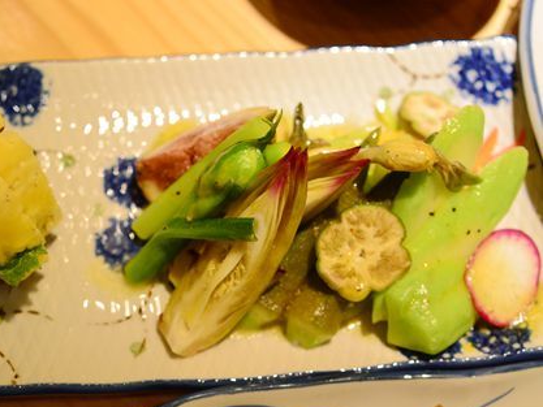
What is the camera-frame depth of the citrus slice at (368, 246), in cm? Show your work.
Edge pixels: (359, 204), (359, 301)
Real size across the line of sight ≈ 4.0 cm
Apparent size = 301 - 204 = 97 px
Focal length ≈ 880 px
Depth = focal length * real size / apparent size = 880 * 4.0 / 97 = 36.3 cm
